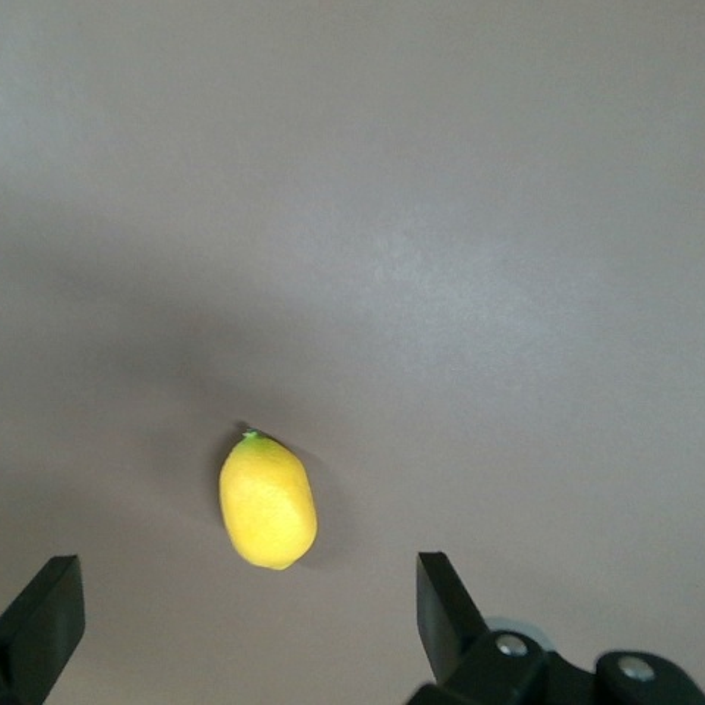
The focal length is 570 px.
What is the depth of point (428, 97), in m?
0.37
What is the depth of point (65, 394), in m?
0.41
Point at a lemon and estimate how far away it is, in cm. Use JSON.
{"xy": [266, 503], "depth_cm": 35.6}
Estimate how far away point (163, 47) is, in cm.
37.8
